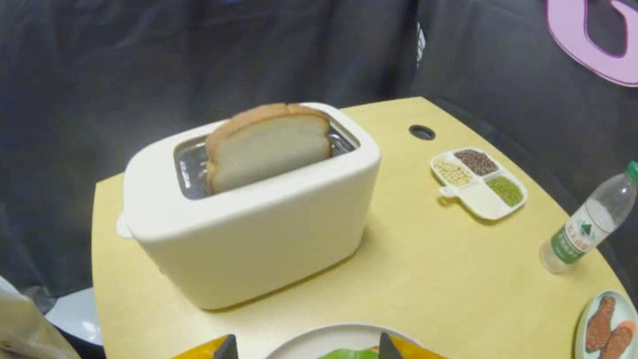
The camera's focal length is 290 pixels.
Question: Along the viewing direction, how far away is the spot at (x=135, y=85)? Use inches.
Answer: The camera is 22.5 inches from the spot at (x=135, y=85).

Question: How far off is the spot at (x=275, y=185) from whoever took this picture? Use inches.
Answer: Maybe 7.7 inches.

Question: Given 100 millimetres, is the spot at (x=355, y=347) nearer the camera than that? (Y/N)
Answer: N

